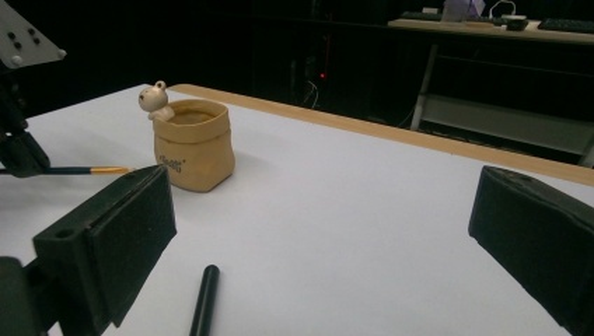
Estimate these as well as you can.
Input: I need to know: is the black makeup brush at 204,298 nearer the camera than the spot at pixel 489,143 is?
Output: Yes.
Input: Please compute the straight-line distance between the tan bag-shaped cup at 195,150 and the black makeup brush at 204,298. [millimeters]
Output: 142 mm.
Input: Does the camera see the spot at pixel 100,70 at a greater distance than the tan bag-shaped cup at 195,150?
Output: Yes.
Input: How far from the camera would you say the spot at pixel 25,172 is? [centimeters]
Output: 28.6 cm.
